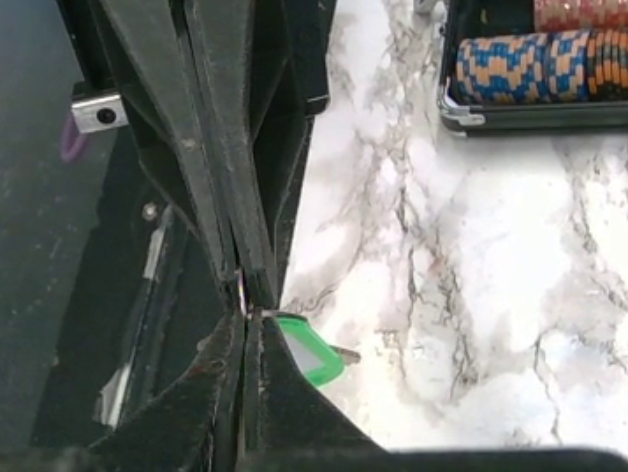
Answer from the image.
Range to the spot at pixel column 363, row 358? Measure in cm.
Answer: 38.7
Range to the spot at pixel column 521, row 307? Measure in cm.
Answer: 37.1
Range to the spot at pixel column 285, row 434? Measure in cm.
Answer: 8.5
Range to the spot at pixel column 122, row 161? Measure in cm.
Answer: 50.6
